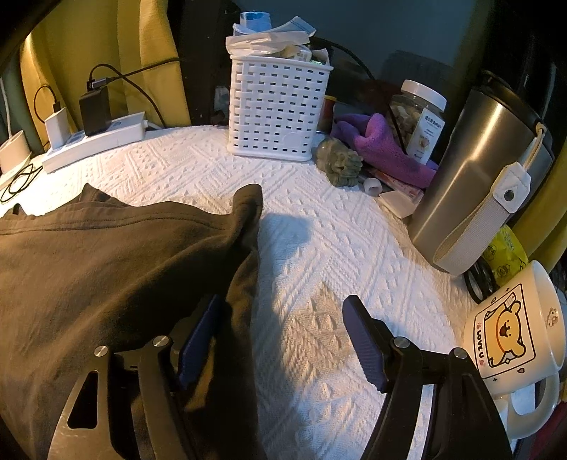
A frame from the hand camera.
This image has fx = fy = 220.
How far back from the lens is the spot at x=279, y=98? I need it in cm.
The camera is separated from the spot at x=279, y=98 by 17.6 cm.
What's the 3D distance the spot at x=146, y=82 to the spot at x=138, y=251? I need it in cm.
Going straight from the spot at x=146, y=82 to the spot at x=138, y=251 covers 26.0 cm.
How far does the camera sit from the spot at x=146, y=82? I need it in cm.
The depth of the spot at x=146, y=82 is 19.4 cm.
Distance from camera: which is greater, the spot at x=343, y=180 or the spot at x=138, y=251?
When the spot at x=343, y=180 and the spot at x=138, y=251 are compared by camera distance, the farther is the spot at x=343, y=180.
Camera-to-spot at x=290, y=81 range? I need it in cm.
The estimated depth of the spot at x=290, y=81 from the camera is 16.2 cm.
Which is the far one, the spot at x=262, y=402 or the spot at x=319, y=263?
Of the spot at x=262, y=402 and the spot at x=319, y=263, the one sitting further away is the spot at x=319, y=263.
